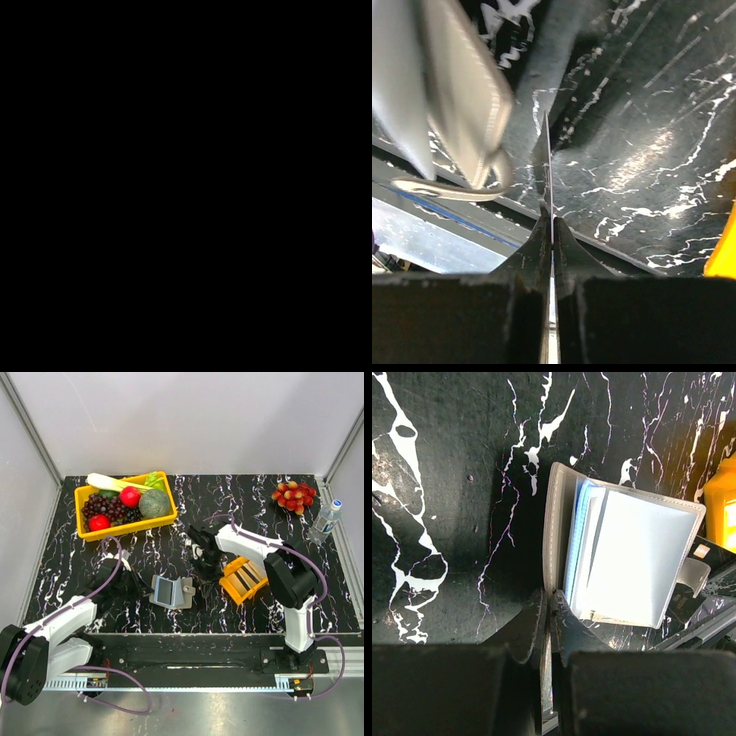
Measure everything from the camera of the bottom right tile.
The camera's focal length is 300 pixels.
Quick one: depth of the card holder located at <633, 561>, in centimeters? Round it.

Approximately 18 cm.

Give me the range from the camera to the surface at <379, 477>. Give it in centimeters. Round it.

12 cm.

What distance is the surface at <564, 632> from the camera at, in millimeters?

About 89 mm.

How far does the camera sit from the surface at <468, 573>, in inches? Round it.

Close to 6 in.

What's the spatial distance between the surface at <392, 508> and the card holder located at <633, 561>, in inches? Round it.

Estimated: 5 in.

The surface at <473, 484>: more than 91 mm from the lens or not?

Yep

